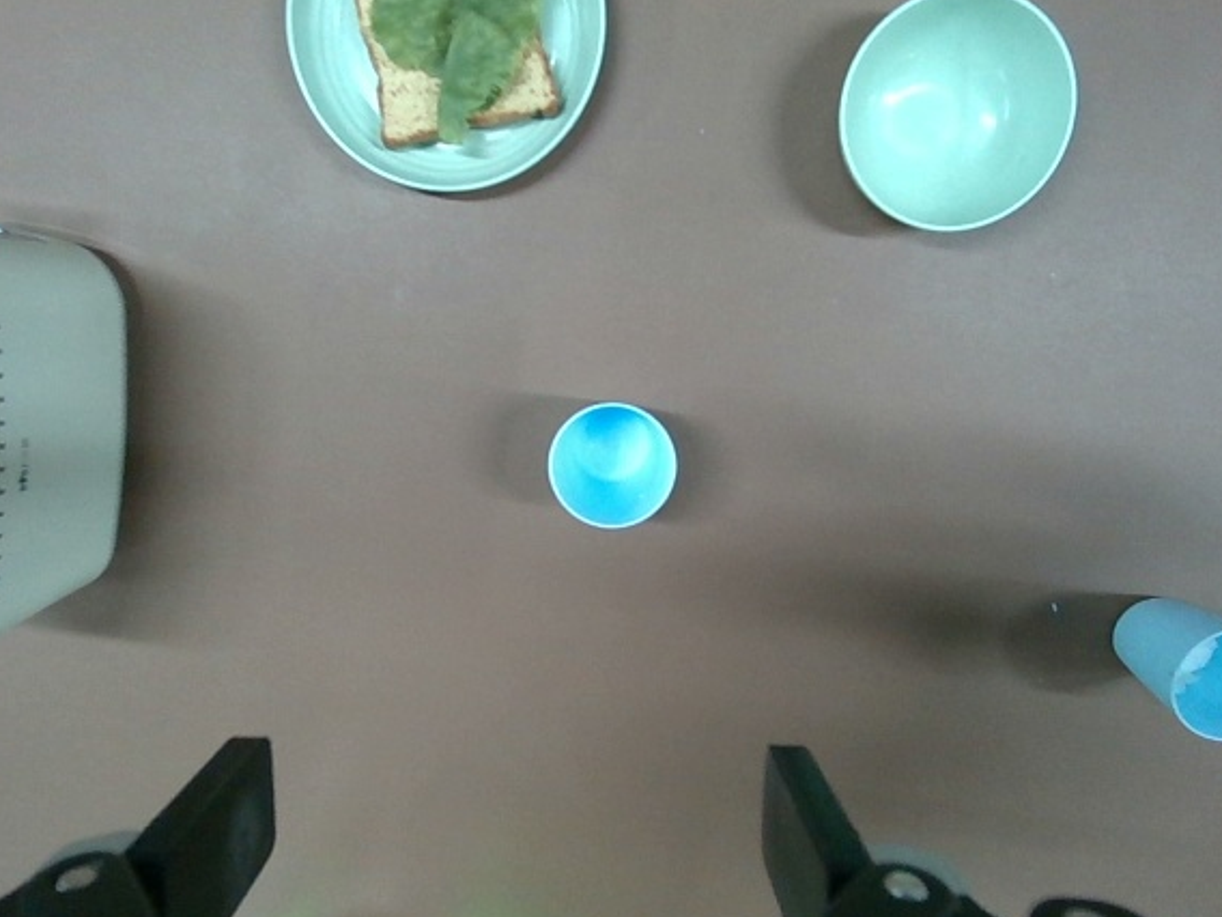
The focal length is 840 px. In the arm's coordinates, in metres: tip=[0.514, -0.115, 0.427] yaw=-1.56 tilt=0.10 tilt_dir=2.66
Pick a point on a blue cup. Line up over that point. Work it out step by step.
Blue cup: at (612, 459)
Spot straight below the gripper: (585, 458)
Gap right in the picture ≈ 0.018 m
Gap up in the picture ≈ -0.001 m
Picture right, in the arm's axes = (cos(yaw), sin(yaw)) = (cos(-1.56), sin(-1.56)) = (0.011, -1.000)
Picture up, in the arm's axes = (-sin(yaw), cos(yaw)) = (1.000, 0.011)
Move = gap right * picture right + gap up * picture up = 0.018 * (0.011, -1.000) + (-0.001) * (1.000, 0.011) = (-0.001, -0.018) m
Target = tip + move = (0.514, -0.115) + (-0.001, -0.018) = (0.513, -0.133) m
Distance to move = sqrt((-0.001)^2 + (-0.018)^2) = 0.018 m
Lined up before moving (within 0.02 m)? 0.018 < 0.02, so yes
